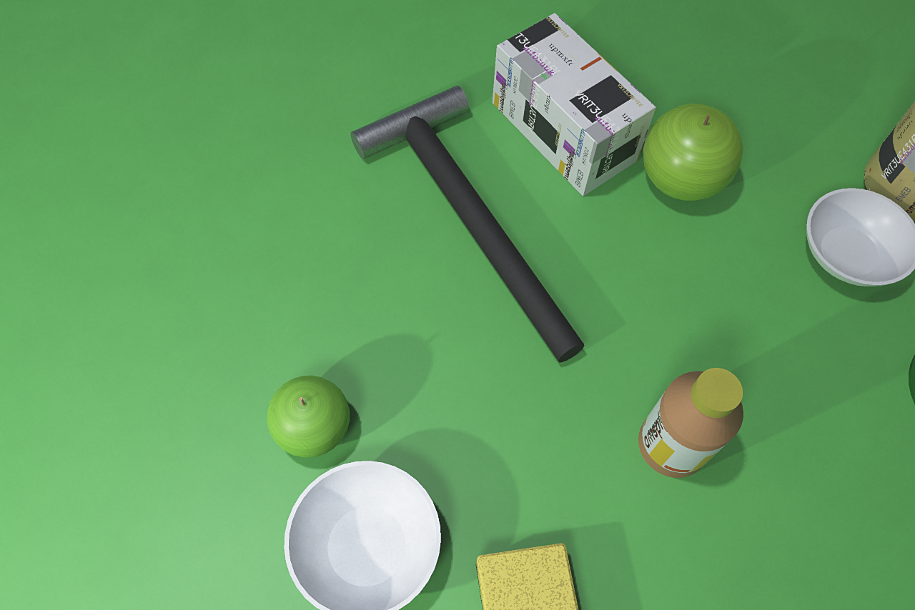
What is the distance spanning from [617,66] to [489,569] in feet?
1.645

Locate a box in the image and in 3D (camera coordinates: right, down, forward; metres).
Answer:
[570,103], at (0.095, -0.169, 0.686)

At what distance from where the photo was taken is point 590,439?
63.6cm

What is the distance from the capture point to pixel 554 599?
558 millimetres

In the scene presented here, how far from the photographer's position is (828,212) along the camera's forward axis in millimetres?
715

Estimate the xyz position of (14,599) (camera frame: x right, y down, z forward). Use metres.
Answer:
(-0.313, 0.208, 0.578)

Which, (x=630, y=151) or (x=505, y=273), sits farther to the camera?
(x=630, y=151)

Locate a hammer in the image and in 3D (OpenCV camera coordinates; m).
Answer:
(470, 208), at (0.011, -0.083, 0.700)

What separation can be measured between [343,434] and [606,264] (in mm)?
269

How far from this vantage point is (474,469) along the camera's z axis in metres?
0.624

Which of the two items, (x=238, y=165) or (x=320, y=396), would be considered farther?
(x=238, y=165)

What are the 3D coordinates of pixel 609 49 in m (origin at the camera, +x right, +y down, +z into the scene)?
(0.151, -0.255, 0.815)

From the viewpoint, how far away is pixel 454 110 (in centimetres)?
75.4

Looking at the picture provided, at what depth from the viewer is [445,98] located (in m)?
0.751

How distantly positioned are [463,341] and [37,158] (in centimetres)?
42.8

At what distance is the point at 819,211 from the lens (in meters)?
0.709

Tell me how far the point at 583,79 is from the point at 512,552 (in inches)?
15.46

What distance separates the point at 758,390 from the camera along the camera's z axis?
0.656 metres

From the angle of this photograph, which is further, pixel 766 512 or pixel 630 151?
pixel 630 151
